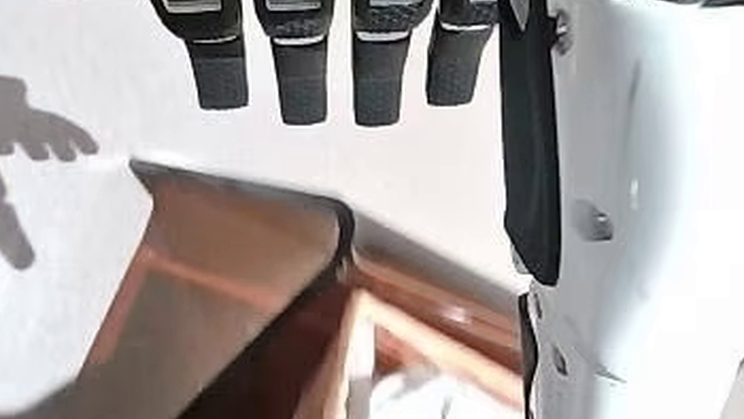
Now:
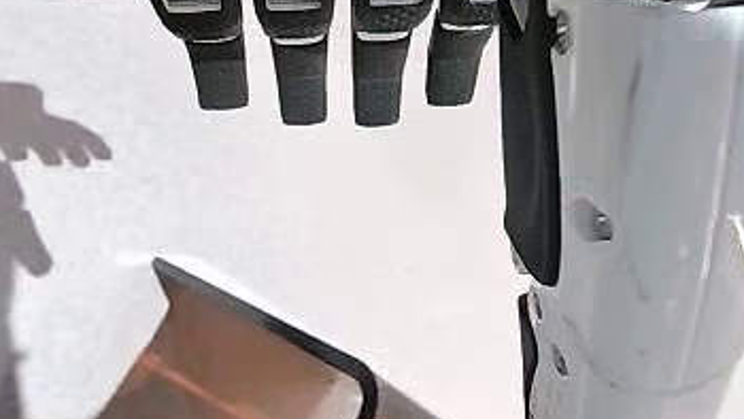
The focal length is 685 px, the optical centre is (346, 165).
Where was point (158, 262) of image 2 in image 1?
[134, 163]
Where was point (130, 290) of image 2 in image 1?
[109, 194]
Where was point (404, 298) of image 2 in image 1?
[382, 163]
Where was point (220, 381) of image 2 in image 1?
[216, 265]
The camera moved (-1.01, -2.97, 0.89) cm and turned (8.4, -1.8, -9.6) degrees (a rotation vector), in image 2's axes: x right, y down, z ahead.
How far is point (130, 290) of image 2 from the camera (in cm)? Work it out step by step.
Match in image 1: (109, 194)
Lens distortion: small
With the camera's turn undone = (109, 194) rotated by (-8.4, 1.8, 9.6) degrees = (120, 256)
Disparity in y = 256 − 290 = -34 px
Pixels from centre = 256 − 165 = 91 px
Depth = (focal length × move down − pixels from centre × move ahead) / disparity = (685 × (-2.97) − 91 × 0.89) / (-34) = (-2034.45 − 80.99) / (-34) = -2115.44 / (-34) = 62.2 cm
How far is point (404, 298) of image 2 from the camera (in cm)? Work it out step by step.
Match in image 1: (382, 163)
Lens distortion: small
With the camera's turn undone = (382, 163) rotated by (-8.4, 1.8, 9.6) degrees = (395, 272)
Disparity in y = 272 − 298 = -26 px
Pixels from centre = 272 − 165 = 107 px
Depth = (focal length × move down − pixels from centre × move ahead) / disparity = (685 × (-2.97) − 107 × 0.89) / (-26) = (-2034.45 − 95.23) / (-26) = -2129.68 / (-26) = 81.9 cm
